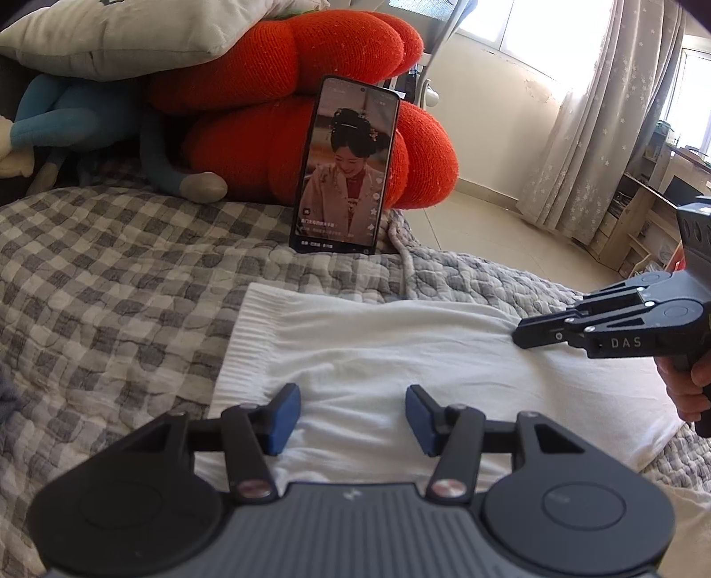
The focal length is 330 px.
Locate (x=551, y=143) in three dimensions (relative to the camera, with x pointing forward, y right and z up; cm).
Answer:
(167.7, 131.4, 111.2)

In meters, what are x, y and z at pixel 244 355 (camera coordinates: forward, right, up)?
(0.167, -0.055, -0.022)

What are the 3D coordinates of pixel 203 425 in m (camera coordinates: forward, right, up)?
(0.093, -0.046, -0.035)

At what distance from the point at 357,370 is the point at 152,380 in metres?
0.114

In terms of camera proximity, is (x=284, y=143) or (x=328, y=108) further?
(x=284, y=143)

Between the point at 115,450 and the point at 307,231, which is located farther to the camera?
the point at 307,231

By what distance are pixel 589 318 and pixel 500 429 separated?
149 mm

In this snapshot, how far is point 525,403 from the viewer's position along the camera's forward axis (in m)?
0.185

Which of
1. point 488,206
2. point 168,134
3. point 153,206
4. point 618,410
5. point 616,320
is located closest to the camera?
point 616,320

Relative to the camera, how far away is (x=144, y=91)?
0.954 ft

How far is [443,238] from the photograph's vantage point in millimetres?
1406

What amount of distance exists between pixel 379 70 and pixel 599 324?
31.9 cm

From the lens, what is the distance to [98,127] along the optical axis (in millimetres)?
247

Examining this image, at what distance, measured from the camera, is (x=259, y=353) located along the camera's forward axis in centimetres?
17.2

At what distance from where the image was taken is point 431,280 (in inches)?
10.41

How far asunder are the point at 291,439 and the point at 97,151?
1.532ft

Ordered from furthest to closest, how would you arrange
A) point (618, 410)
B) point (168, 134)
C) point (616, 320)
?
point (168, 134)
point (618, 410)
point (616, 320)

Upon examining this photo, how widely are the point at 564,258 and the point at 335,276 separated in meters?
2.034

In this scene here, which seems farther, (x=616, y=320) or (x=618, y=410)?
(x=618, y=410)

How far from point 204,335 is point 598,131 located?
2488 mm

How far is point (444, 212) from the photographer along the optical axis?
5.497 ft

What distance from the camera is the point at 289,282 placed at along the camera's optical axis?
0.242 m

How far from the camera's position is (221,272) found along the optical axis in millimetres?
233
